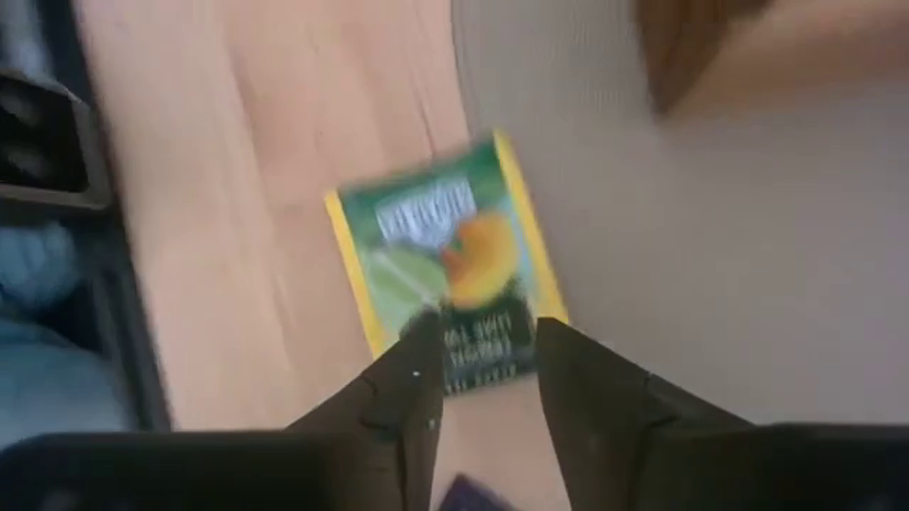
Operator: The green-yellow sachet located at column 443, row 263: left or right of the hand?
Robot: Pretty sure it's left.
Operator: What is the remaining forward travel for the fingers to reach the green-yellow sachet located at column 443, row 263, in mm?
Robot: I'd say 44 millimetres.
